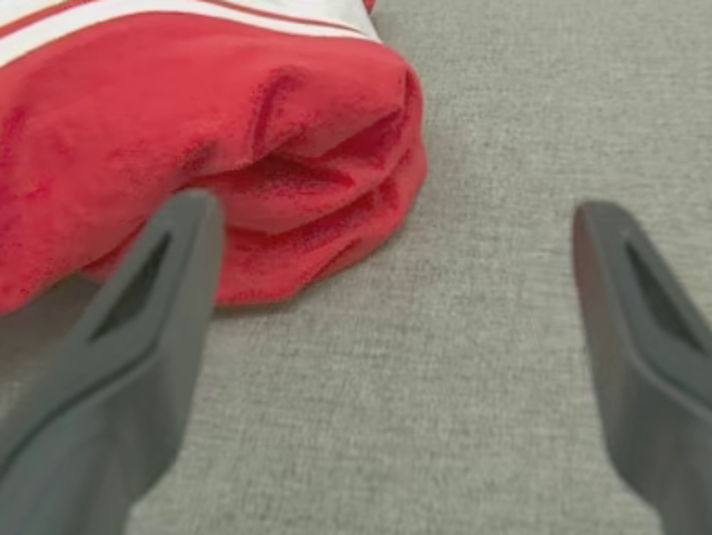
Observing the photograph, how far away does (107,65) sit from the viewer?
184mm

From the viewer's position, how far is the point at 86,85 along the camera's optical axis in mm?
182

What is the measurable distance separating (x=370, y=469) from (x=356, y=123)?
0.247 feet

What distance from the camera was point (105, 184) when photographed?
18.1 cm

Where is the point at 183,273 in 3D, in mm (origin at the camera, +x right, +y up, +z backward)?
(-17, 0, -93)

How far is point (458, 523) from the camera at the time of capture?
0.168 metres

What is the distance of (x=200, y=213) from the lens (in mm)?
101

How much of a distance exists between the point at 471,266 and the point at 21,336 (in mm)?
107

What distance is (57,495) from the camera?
7.2 centimetres

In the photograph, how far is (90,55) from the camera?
0.184 m

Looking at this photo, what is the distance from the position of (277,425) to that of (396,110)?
0.246 ft

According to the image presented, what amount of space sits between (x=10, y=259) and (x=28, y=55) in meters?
0.042

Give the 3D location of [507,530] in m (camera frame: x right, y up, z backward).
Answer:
(0.027, -0.047, -0.165)

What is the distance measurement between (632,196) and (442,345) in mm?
68

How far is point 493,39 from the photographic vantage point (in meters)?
0.297

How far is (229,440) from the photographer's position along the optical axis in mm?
188

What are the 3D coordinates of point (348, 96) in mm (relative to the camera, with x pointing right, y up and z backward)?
(-2, 38, -195)

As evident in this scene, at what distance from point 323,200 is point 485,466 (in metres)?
0.068
